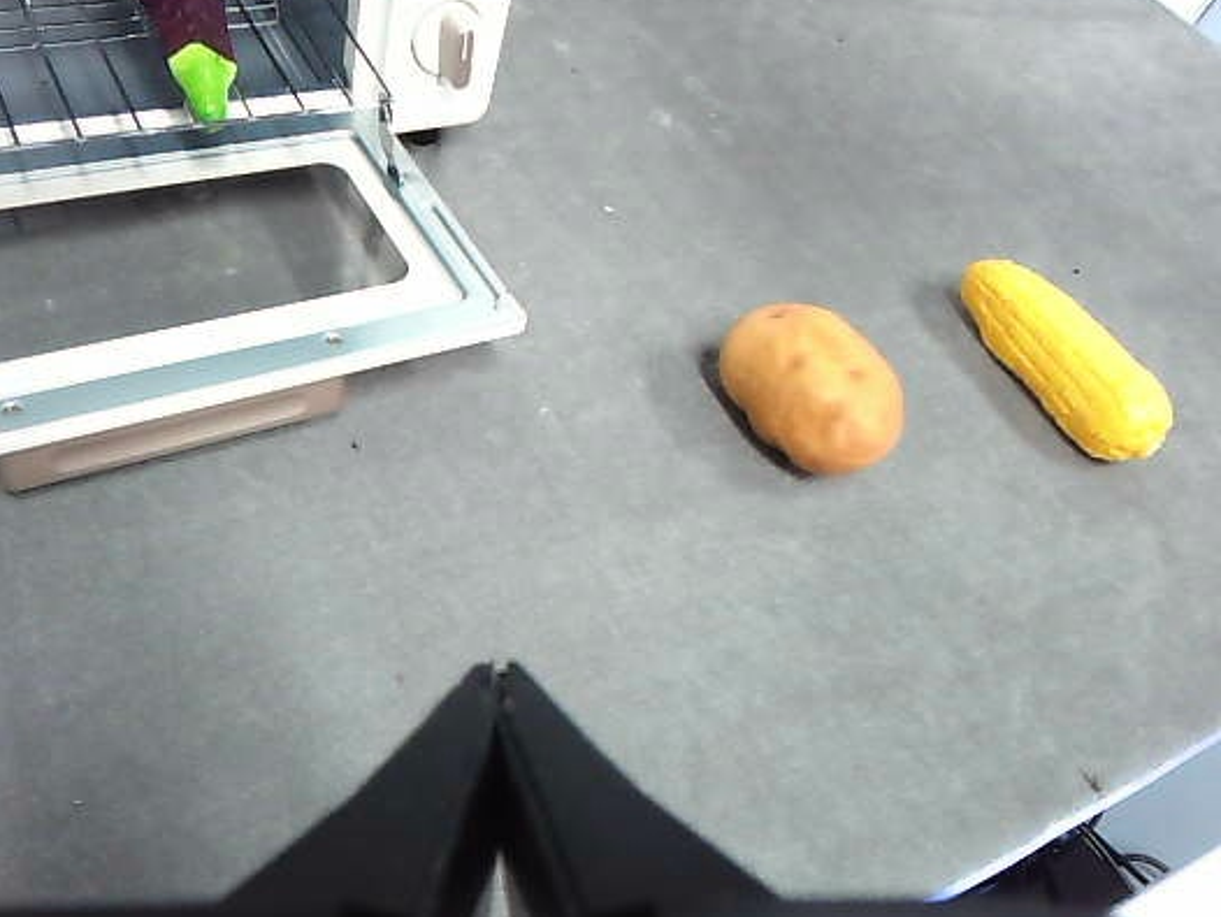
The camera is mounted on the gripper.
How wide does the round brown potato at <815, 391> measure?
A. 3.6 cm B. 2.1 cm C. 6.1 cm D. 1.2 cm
C
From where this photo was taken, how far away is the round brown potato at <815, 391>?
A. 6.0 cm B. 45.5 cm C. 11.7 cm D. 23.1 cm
B
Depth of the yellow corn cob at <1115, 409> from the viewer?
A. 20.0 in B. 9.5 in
A
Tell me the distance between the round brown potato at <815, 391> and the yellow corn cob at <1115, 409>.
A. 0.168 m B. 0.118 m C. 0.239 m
A
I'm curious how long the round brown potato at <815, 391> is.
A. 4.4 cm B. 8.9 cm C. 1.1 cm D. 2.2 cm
B
